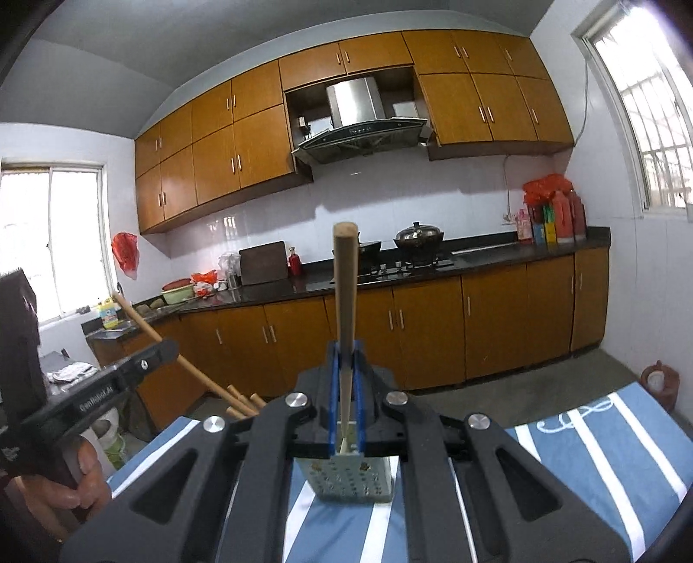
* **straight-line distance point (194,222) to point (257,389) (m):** 1.6
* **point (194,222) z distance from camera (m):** 2.2
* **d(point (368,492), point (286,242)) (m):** 1.9
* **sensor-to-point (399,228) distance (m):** 1.9
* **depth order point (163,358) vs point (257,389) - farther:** point (257,389)
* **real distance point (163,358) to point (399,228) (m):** 1.8
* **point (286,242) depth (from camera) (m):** 2.0
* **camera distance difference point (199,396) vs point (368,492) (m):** 1.4
